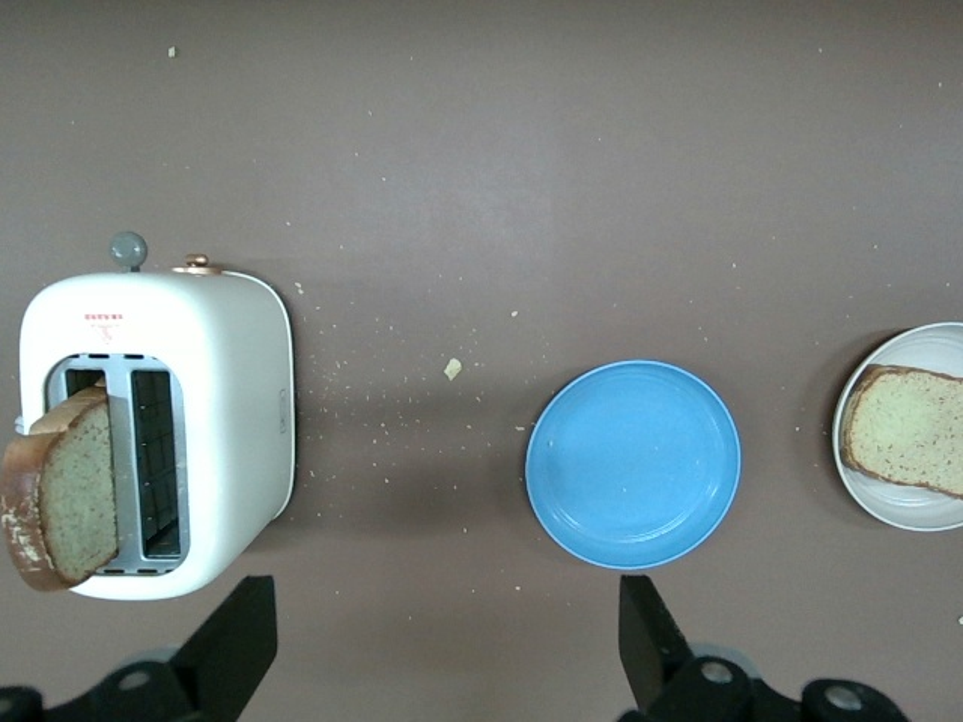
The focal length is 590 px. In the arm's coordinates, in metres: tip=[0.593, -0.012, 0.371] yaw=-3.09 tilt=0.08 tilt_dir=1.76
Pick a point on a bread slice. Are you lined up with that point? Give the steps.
Bread slice: pixel (57, 507)
Spot straight below the gripper: (470, 368)
Offset right in the picture: about -0.230 m
Offset up in the picture: about -0.038 m
Picture right, in the arm's axes = (cos(yaw), sin(yaw)) = (cos(-3.09), sin(-3.09)) = (-0.999, -0.052)
Picture up, in the arm's axes = (-sin(yaw), cos(yaw)) = (0.052, -0.999)
Move = offset right * picture right + offset up * picture up = -0.230 * (-0.999, -0.052) + (-0.038) * (0.052, -0.999) = (0.228, 0.050) m
Target = tip + move = (0.593, -0.012) + (0.228, 0.050) = (0.821, 0.038) m
Length of the move = sqrt(0.228^2 + 0.050^2) = 0.233 m
Lined up (within 0.02 m)? 0.233 >= 0.02, so no
